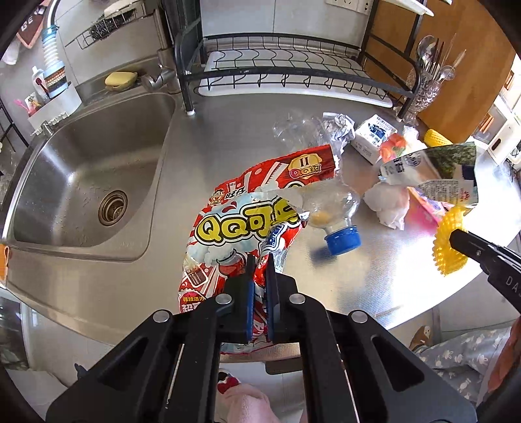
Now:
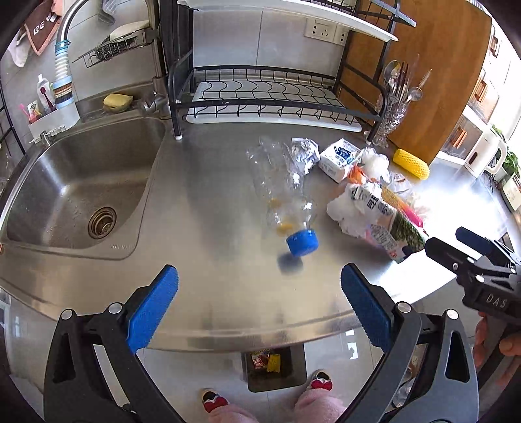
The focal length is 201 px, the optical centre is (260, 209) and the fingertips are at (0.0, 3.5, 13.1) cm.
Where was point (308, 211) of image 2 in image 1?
[351, 204]
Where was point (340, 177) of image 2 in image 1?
[375, 158]
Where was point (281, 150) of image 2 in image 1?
[314, 126]
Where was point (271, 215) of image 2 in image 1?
[306, 206]
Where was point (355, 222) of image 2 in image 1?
[395, 213]
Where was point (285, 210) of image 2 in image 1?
[323, 201]
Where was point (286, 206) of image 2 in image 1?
[324, 196]
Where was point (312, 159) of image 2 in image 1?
[347, 137]
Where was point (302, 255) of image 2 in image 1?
[341, 253]
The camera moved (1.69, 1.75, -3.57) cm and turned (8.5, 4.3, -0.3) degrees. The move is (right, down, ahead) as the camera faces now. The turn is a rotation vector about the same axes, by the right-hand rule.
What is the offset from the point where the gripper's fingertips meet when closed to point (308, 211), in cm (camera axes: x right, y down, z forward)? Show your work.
Same point in image 1: (351, 204)
Lens distortion: too large to triangulate
Depth by eye: about 20.6 cm
Right of the camera = (x - centre x) * depth / focal length = (308 - 260) * 20.6 / 201 = 4.9 cm
Down from the camera = (y - centre y) * depth / focal length = (211 - 209) * 20.6 / 201 = 0.2 cm
From the fingertips = (right, down, depth) - fingertips = (4.9, 0.2, 20.6) - (0.0, 3.5, 13.1) = (4.9, -3.3, 7.5) cm
Would closing now pinch that exact spot? no
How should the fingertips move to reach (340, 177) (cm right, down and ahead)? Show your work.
Same point in image 1: (375, 158)
Lens distortion: too large to triangulate
Depth by eye: about 29.4 cm
Right of the camera: about 12.5 cm
Down from the camera: about -5.1 cm
From the fingertips = (right, down, depth) - fingertips = (12.5, -5.1, 29.4) - (0.0, 3.5, 13.1) = (12.5, -8.6, 16.3) cm
Would closing now pinch that exact spot? no
